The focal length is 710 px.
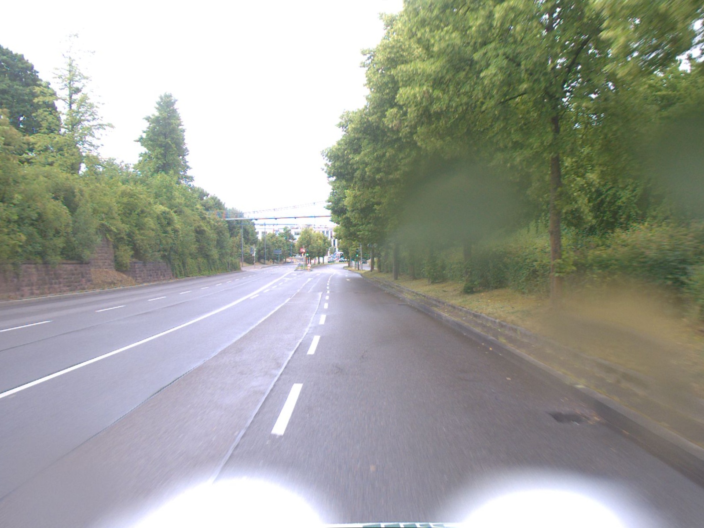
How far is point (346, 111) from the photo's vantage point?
24.8 metres

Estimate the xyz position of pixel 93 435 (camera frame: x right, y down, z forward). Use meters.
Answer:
(-2.26, 1.43, 6.33)

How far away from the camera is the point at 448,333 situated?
1546 cm

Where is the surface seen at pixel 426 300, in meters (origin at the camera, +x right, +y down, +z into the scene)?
(2.66, 1.25, 25.45)

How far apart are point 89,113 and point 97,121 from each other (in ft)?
2.53

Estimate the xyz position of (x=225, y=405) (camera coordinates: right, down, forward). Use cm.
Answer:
(-136, 146, 774)

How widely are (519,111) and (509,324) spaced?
178 inches

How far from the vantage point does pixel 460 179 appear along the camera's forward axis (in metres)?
21.3

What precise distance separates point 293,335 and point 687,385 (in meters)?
9.54

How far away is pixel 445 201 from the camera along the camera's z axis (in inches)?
844

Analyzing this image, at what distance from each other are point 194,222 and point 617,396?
185ft

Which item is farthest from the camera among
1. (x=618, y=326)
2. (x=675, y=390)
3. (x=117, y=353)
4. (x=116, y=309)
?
(x=116, y=309)

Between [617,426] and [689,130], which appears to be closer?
[617,426]

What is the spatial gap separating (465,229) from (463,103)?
9.24 metres

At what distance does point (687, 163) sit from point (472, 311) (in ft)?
19.7

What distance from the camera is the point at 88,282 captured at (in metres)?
32.3

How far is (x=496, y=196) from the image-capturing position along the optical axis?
957 inches

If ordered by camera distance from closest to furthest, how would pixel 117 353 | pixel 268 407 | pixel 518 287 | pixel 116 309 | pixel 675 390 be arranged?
1. pixel 675 390
2. pixel 268 407
3. pixel 117 353
4. pixel 518 287
5. pixel 116 309

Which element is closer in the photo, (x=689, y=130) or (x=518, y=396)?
(x=518, y=396)

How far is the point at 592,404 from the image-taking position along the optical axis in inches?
301

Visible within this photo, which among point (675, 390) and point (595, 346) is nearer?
point (675, 390)

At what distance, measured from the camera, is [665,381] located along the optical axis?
708cm

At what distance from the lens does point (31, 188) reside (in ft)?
87.9
